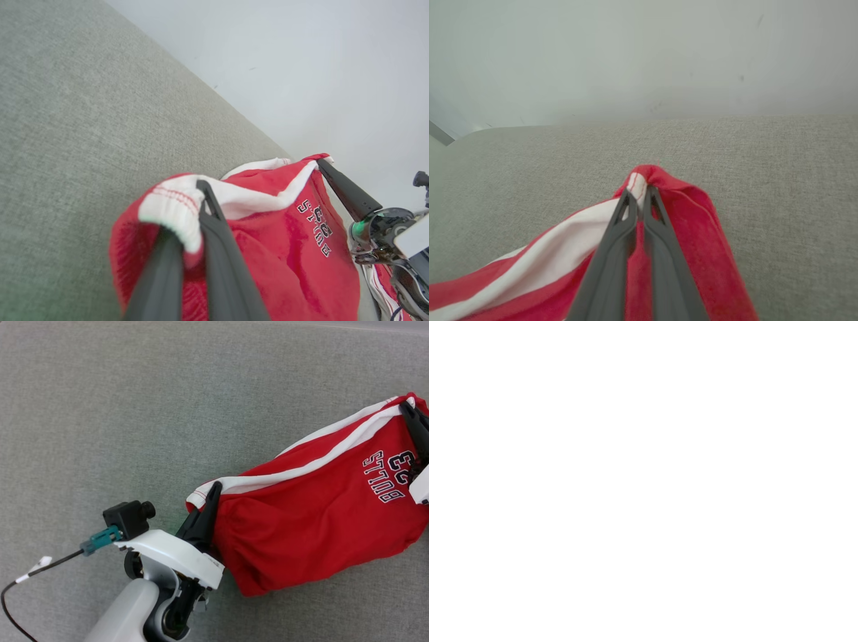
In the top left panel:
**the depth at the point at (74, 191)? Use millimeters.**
93 mm

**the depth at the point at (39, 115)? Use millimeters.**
96 mm

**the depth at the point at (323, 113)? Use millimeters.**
659 mm

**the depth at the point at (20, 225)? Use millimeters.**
73 mm

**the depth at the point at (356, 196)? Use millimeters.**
251 mm

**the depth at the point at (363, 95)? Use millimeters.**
619 mm

